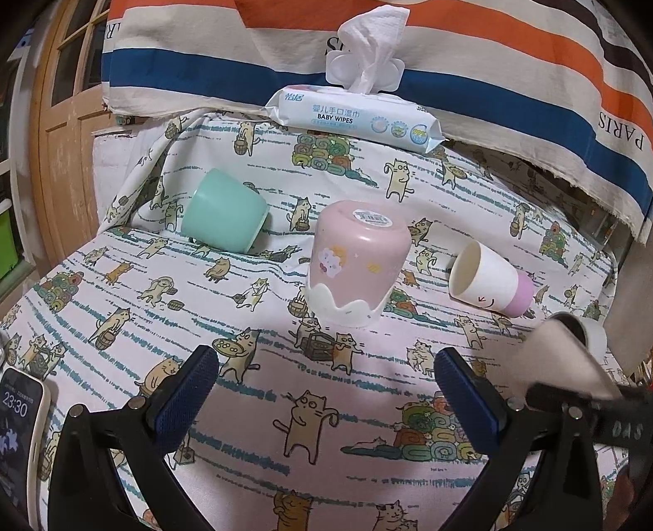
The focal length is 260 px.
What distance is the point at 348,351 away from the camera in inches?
7.96

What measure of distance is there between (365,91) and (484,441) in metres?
0.35

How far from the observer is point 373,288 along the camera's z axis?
0.21m

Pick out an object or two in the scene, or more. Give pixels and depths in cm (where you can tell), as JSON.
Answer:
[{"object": "pink mug", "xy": [357, 262], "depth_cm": 19.2}, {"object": "phone", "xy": [16, 432]}, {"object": "mint cup", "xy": [224, 216], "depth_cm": 27.0}, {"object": "baby wipes pack", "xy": [355, 118], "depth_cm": 25.8}]

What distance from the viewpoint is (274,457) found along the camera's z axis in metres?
0.12

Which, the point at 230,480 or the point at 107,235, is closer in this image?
the point at 230,480

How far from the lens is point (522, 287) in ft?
0.84

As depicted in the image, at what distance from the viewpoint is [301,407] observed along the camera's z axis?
0.15 meters

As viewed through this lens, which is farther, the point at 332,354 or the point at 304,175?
the point at 304,175

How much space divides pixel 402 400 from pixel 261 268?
19.5 cm

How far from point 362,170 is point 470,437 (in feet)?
0.96

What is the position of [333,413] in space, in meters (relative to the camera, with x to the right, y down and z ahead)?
(0.005, 0.099, 0.151)

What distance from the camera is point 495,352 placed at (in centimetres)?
22.8

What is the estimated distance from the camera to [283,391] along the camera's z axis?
0.16m

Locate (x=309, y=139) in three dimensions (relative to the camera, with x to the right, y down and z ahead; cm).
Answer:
(-2.0, -15.4, 28.6)

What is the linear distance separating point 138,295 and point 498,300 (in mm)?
402

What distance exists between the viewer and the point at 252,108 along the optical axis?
1.014 ft

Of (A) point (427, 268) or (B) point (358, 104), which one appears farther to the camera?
(A) point (427, 268)
